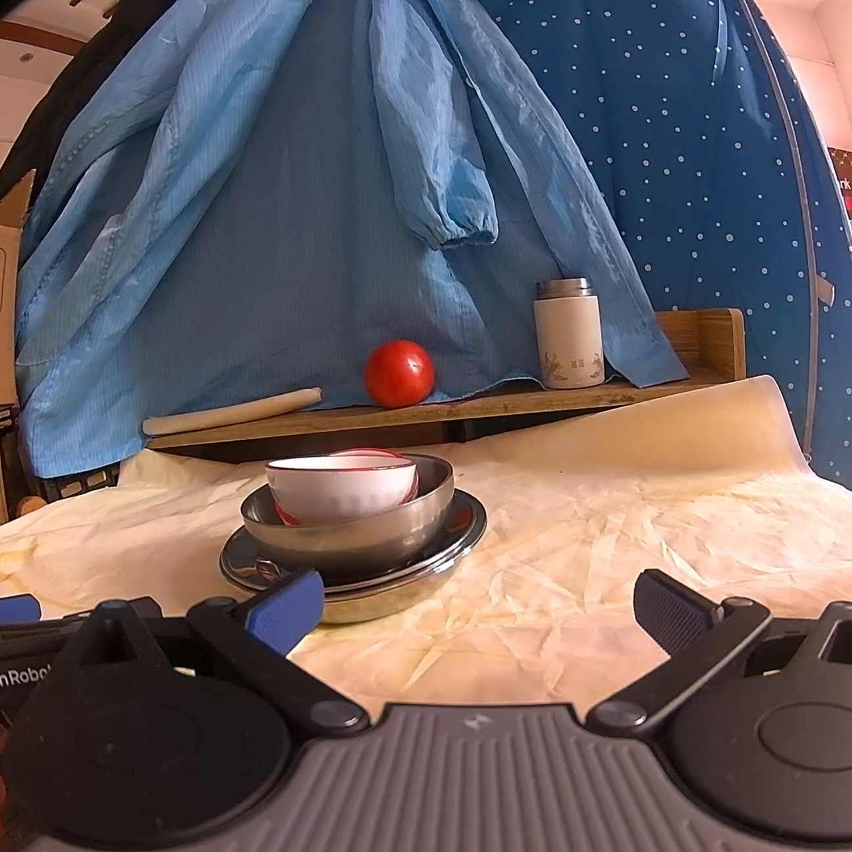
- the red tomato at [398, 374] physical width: 7 cm
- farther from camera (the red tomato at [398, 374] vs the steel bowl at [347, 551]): the red tomato
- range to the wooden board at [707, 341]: 48 cm
